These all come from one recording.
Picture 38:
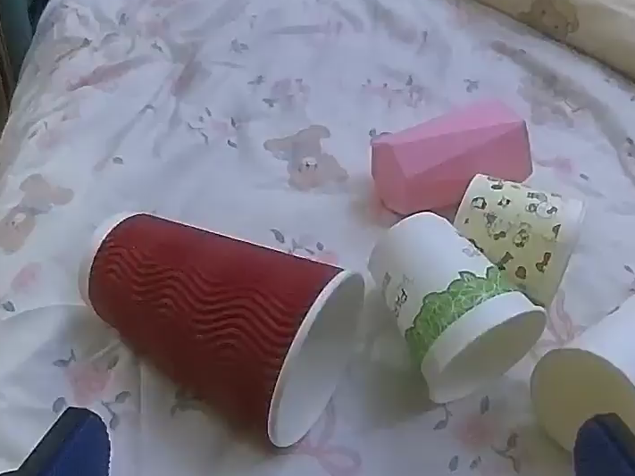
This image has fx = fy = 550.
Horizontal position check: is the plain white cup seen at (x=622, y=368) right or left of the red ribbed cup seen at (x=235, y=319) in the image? Right.
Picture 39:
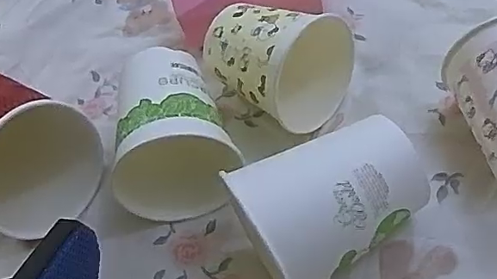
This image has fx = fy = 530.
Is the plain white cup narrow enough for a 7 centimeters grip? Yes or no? Yes.
